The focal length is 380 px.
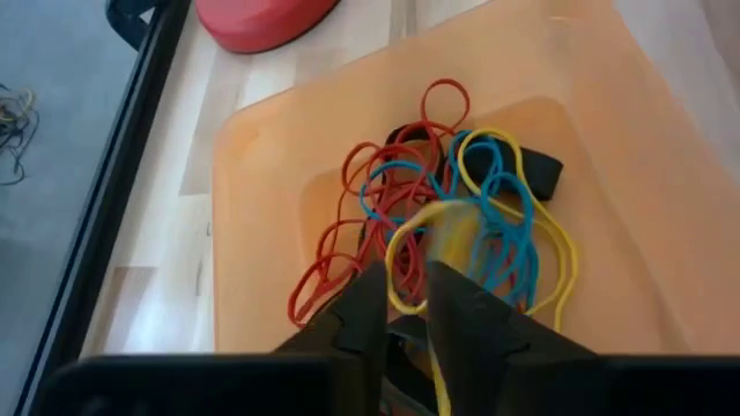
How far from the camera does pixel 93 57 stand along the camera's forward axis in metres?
2.109

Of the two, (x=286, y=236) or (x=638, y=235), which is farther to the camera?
(x=286, y=236)

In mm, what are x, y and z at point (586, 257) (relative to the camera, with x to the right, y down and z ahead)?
(100, 21, 174)

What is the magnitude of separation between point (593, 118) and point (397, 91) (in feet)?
0.378

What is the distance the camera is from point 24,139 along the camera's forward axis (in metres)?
2.044

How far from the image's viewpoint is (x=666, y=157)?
17.9 cm

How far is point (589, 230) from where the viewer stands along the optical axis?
6.98 inches

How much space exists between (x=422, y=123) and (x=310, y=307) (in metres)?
0.118

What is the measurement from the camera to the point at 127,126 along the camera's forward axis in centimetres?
30.8

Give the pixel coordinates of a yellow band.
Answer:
[464,236]

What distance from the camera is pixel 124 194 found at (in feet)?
0.977

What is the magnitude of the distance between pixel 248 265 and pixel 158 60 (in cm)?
23.0

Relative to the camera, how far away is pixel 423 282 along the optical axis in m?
0.171

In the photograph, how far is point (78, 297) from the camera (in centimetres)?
26.4

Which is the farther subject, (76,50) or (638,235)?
(76,50)

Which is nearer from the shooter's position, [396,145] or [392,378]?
[392,378]

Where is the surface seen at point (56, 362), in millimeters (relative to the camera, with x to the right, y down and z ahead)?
(-213, 101, 249)

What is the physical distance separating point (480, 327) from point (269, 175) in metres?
0.212
